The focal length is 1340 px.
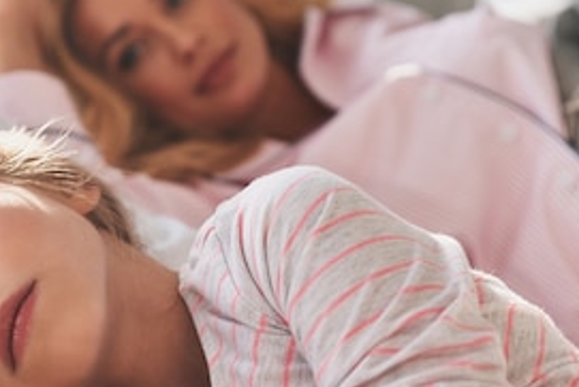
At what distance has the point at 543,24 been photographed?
5.89 ft

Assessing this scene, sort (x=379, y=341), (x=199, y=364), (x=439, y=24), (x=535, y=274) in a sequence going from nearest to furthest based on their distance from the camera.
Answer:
(x=379, y=341) → (x=199, y=364) → (x=535, y=274) → (x=439, y=24)

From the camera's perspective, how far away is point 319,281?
872mm

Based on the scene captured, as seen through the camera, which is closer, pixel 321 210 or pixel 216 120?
pixel 321 210

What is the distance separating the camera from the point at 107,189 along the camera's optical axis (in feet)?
3.91

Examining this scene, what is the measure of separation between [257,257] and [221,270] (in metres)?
0.06

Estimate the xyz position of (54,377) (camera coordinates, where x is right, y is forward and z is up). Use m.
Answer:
(-0.16, 0.93, -0.13)

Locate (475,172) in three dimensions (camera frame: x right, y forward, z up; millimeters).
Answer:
(215, 1589, 25)

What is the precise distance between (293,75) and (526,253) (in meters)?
0.53

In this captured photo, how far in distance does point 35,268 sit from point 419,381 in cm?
29

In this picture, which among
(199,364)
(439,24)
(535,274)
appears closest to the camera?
(199,364)

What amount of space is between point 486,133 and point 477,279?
2.15ft

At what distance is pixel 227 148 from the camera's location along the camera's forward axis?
1.68m

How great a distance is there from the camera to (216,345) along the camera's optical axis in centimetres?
98

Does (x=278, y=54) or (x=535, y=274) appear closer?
(x=535, y=274)

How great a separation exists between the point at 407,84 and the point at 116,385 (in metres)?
0.77

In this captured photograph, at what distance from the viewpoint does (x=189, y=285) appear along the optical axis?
40.3 inches

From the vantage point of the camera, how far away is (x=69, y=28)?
177cm

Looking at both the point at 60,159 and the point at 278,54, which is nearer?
the point at 60,159

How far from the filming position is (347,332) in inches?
33.2

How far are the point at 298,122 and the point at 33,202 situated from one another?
92cm

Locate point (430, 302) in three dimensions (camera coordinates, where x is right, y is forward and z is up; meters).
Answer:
(0.09, 0.85, -0.07)

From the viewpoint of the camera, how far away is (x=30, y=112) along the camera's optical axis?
59.0 inches
